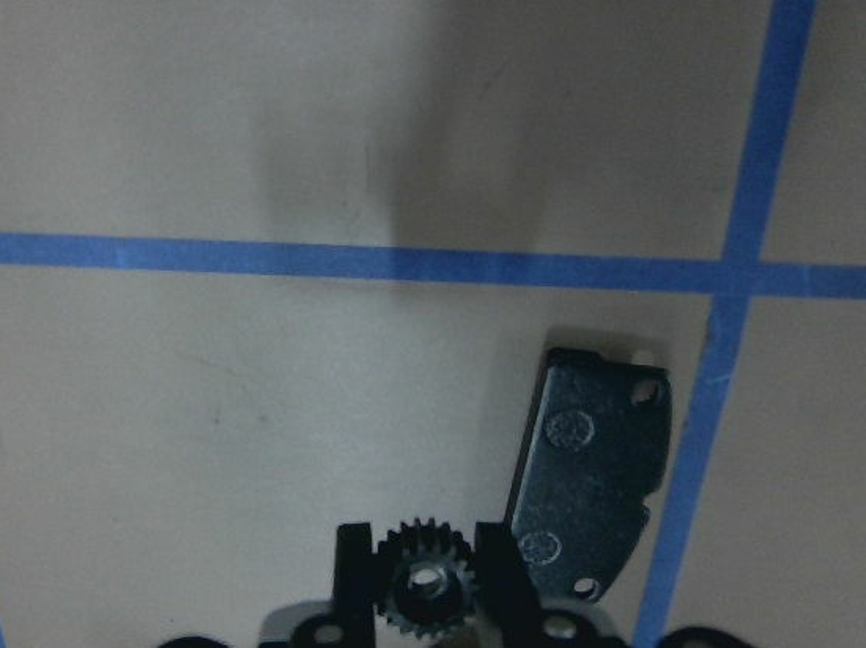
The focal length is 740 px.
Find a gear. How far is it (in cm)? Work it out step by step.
Position in the image: (422, 559)
Edges: (425, 524), (425, 636)
Size in the image = 636 - 524 = 112 px
Physical size ~ 2.1 cm
Distance from the camera = focal length * physical size / size in the image = 740 * 2.1 / 112 = 13.9 cm
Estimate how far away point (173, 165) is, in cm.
20.0
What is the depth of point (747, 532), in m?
0.245
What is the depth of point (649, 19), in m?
0.176
